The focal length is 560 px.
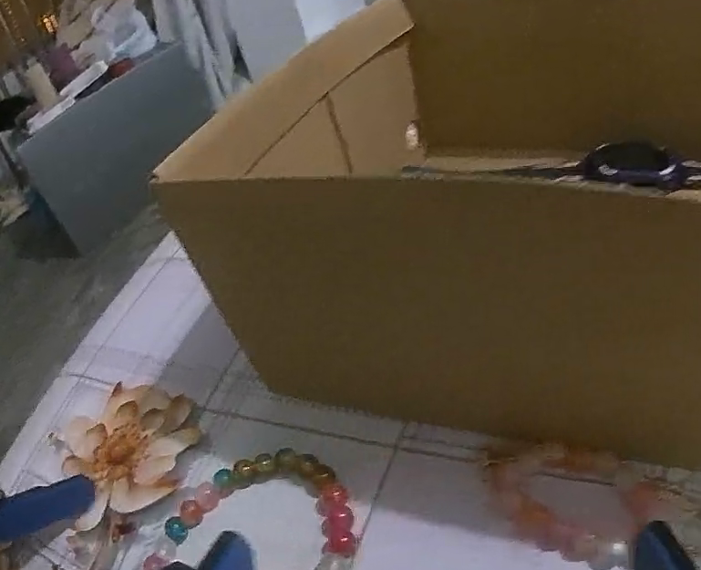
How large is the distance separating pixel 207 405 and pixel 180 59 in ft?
4.975

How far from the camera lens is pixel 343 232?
6.07 inches

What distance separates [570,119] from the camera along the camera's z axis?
310 millimetres

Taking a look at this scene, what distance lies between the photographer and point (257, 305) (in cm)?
19.9

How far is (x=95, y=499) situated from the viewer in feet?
0.770

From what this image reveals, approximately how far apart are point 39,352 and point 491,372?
1.381 meters

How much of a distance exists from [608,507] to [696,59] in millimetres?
242

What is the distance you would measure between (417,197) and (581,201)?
39 millimetres

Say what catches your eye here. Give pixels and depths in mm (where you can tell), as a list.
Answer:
- dark watch (627, 166): 282 mm
- pink bead bracelet (536, 512)
- cardboard box (627, 334): 133 mm

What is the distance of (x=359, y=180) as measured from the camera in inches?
5.43

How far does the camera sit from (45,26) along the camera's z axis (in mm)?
2194

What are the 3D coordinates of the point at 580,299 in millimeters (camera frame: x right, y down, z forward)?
(57, 2, 133)

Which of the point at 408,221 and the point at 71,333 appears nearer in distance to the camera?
the point at 408,221

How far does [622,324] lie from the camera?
5.18 inches

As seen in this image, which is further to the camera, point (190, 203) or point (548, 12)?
point (548, 12)

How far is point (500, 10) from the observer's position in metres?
0.287

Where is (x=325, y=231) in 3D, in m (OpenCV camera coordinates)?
(-0.007, -0.015, 0.157)

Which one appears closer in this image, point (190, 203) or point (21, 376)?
point (190, 203)
